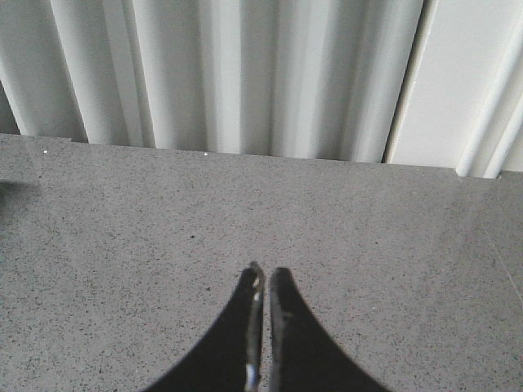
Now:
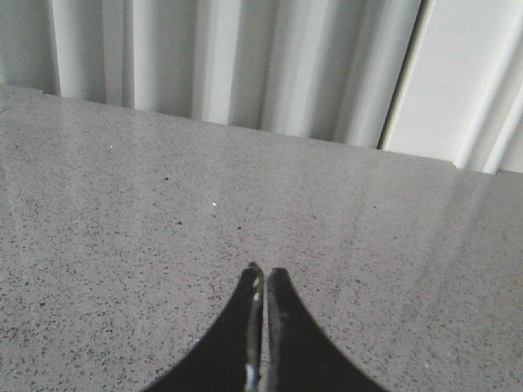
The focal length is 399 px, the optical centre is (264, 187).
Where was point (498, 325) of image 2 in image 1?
[479, 365]
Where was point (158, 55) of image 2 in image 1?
[170, 101]
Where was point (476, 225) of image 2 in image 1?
[470, 251]
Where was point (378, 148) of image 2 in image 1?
[383, 162]
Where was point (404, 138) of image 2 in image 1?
[406, 151]
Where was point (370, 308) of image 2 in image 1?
[372, 361]
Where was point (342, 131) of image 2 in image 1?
[348, 151]
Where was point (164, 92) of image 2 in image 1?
[180, 130]
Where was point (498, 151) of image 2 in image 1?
[497, 158]
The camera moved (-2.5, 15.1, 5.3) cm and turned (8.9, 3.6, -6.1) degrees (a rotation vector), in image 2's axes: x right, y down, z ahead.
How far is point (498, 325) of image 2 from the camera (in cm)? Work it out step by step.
Match in image 1: (479, 365)
Lens distortion: small
With the camera's turn undone = (479, 365) rotated by (-8.9, -3.6, 6.1) degrees = (441, 461)
Parallax in y = 461 - 325 = 136 px
Pixels from centre = 461 - 187 = 274 px
Depth = (focal length · move down - pixels from centre · move ahead) / parallax = (399 · 15.1 - 274 · 5.3) / 136 = (6024.9 - 1452.2) / 136 = 4572.7 / 136 = 33.6 cm
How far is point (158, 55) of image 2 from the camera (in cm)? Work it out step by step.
Match in image 1: (170, 101)
Lens distortion: small
With the camera's turn undone = (170, 101) rotated by (-8.9, -3.6, 6.1) degrees = (152, 153)
Parallax in y = 153 - 55 = 98 px
Pixels from centre = 153 - 187 = -34 px
Depth = (focal length · move down - pixels from centre · move ahead) / parallax = (399 · 15.1 - (-34) · 5.3) / 98 = (6024.9 - (-180.2)) / 98 = 6205.1 / 98 = 63.3 cm
